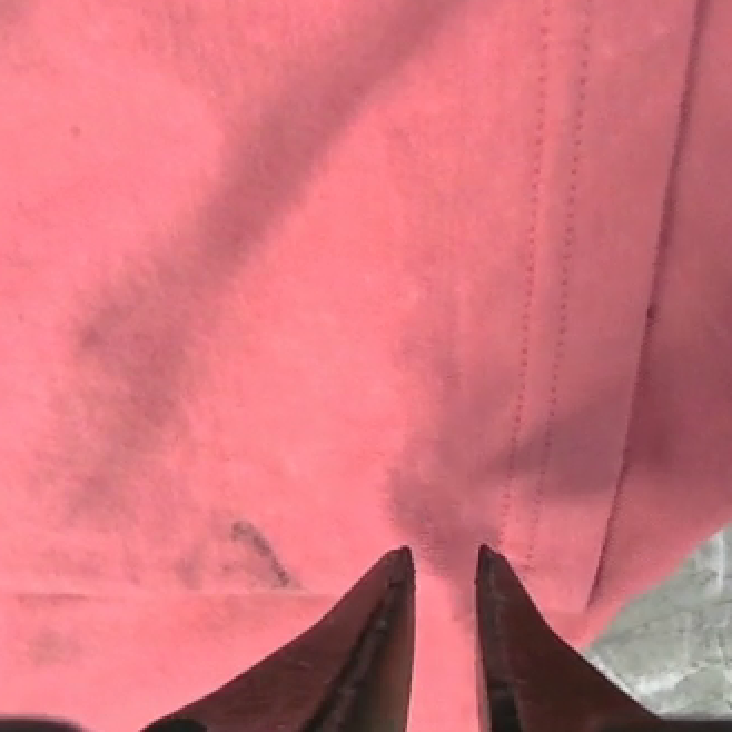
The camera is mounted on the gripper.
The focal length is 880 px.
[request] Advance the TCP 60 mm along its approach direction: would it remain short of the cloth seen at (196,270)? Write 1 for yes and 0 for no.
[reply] 0
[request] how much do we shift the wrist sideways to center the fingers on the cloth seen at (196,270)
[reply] Best guess: 4.3 cm left.
